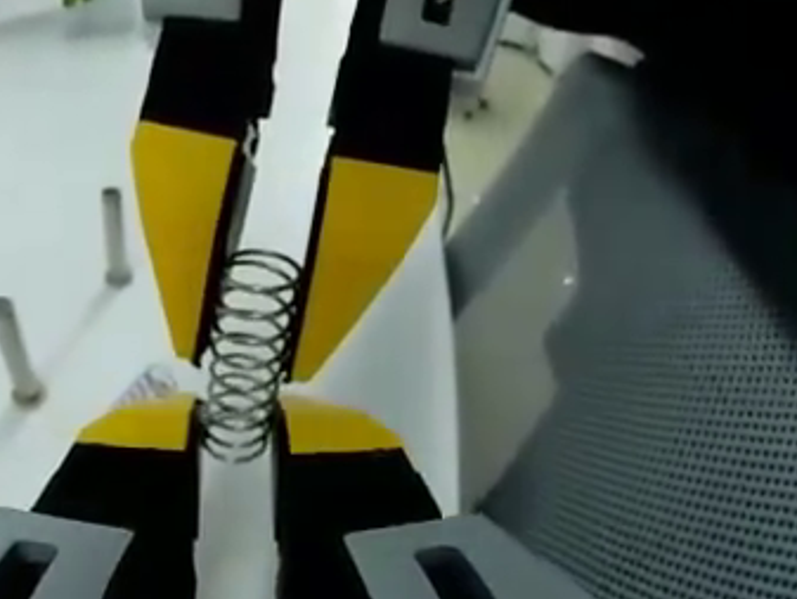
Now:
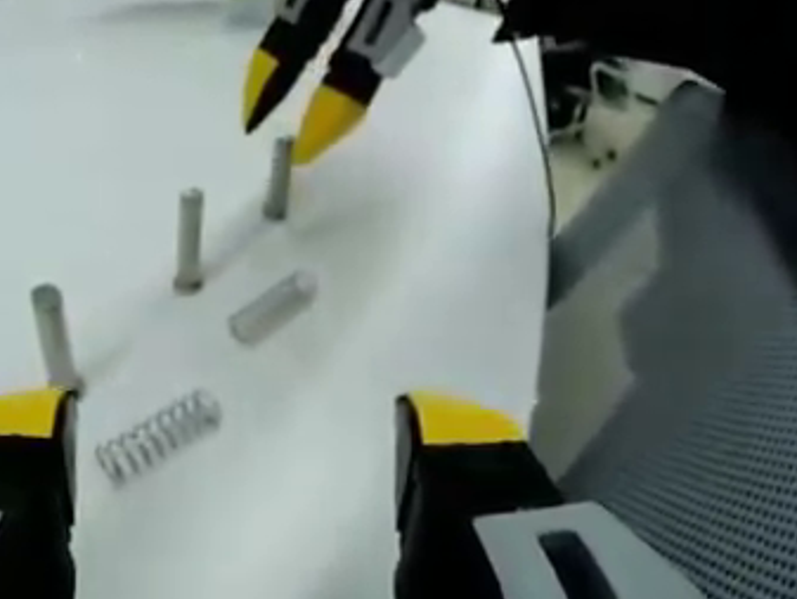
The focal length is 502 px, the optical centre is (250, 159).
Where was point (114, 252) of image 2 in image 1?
out of view
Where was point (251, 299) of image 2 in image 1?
[109, 392]
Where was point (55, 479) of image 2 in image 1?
on the gripper
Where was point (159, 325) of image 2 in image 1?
[12, 445]
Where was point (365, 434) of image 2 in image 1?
[271, 538]
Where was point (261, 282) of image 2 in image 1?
[117, 367]
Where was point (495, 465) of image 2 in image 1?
on the gripper
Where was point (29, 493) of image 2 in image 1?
on the gripper
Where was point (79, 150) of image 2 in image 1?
out of view
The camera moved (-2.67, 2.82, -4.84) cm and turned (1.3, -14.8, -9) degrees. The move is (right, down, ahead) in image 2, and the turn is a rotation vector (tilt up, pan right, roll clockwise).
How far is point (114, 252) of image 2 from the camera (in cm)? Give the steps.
Same point in image 1: out of view, so can't triangulate
Depth ≈ 28.6 cm
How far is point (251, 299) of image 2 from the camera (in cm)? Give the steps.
Same point in image 1: (109, 392)
Lens distortion: too large to triangulate
Depth ≈ 26.1 cm
